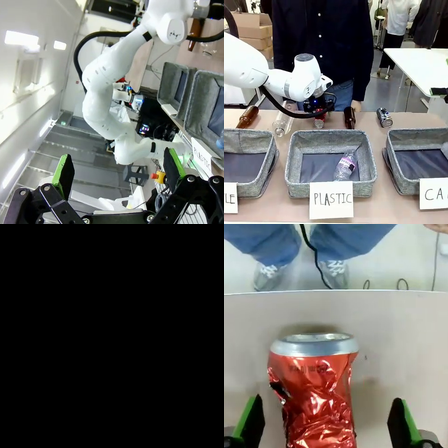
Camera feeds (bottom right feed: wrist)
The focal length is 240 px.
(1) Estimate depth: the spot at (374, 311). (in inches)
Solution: Around 6 inches.
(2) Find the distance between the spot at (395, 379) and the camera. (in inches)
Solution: About 7 inches from the camera.
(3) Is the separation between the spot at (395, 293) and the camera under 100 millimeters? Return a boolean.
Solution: False
